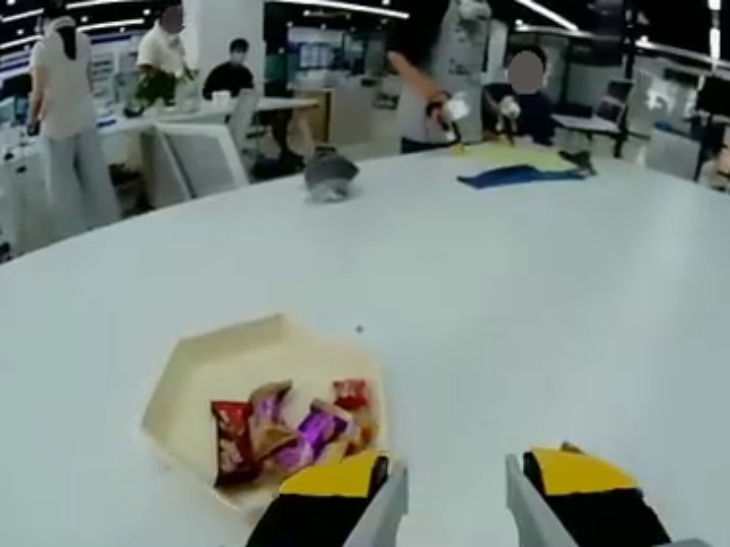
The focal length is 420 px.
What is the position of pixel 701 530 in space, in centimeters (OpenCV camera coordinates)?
(24.3, 20.7, 19.6)

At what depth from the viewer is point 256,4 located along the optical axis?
14.644 feet

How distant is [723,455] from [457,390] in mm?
271

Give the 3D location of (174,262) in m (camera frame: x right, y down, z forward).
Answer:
(-0.298, -0.014, 0.600)

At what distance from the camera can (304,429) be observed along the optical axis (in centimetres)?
30.7

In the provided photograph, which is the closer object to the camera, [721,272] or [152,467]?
[152,467]

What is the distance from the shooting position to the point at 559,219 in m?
0.773

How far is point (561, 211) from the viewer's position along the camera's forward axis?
0.810m

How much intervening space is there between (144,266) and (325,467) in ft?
1.977

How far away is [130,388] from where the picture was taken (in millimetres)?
365

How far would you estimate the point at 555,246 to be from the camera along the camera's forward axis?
0.654 m

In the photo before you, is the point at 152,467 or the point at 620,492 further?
the point at 152,467

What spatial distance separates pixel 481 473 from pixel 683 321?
0.384 metres

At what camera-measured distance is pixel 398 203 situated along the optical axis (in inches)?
32.51

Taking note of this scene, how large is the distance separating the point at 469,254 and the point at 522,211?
0.857 feet

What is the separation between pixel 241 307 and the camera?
49.9cm

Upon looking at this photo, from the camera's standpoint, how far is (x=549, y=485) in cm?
7.6

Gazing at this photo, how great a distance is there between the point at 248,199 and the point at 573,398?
723 millimetres

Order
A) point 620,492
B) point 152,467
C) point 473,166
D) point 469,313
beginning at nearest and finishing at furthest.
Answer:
point 620,492, point 152,467, point 469,313, point 473,166

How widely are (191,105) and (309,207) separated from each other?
228.9cm

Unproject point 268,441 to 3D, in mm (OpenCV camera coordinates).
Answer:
(-77, 125, 293)

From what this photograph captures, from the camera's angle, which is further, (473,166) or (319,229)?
(473,166)

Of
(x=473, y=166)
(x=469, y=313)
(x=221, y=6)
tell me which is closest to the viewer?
(x=469, y=313)
